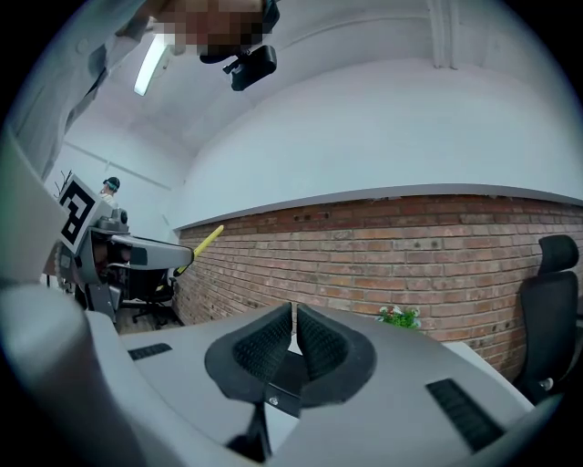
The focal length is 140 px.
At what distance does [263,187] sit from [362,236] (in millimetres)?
703

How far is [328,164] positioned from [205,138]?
325.3cm

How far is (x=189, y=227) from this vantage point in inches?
70.48

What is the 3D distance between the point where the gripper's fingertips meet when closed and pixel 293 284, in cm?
71.8

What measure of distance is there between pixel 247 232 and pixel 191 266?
3.943 ft

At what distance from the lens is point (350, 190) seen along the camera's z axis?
60.5cm

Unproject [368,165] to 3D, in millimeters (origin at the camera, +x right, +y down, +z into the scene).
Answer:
(367, -330, 583)

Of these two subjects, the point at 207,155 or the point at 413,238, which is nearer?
the point at 413,238

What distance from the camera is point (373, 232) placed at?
63.3 cm

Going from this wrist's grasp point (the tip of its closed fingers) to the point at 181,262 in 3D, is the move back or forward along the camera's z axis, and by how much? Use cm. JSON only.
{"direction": "forward", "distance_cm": 3.8}

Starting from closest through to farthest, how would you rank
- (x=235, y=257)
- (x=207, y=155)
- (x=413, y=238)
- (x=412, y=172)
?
(x=412, y=172)
(x=413, y=238)
(x=235, y=257)
(x=207, y=155)

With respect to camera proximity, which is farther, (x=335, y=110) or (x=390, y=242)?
(x=335, y=110)

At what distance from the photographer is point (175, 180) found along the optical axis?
2374 mm

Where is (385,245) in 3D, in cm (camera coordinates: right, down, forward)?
(44.4, 6.0, 58.6)

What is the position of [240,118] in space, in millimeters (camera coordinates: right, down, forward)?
(-894, -1943, 1841)

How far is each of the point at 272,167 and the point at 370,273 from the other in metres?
0.906

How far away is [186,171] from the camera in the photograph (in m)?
2.591

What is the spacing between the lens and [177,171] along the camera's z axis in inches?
94.75

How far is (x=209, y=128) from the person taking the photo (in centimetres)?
217.6

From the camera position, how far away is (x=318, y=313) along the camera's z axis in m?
0.084

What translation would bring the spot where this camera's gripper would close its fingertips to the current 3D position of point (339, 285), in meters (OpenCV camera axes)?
(0.240, 0.212, 0.542)

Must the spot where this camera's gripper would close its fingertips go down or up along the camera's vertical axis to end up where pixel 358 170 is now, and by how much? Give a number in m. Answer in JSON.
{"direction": "up", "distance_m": 0.363}

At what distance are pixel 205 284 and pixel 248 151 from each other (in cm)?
145.6

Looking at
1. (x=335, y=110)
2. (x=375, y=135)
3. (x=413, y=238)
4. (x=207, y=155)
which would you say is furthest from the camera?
(x=207, y=155)

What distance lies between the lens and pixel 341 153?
67.7 centimetres

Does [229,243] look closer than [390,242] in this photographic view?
No

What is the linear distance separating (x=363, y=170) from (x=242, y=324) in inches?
28.95
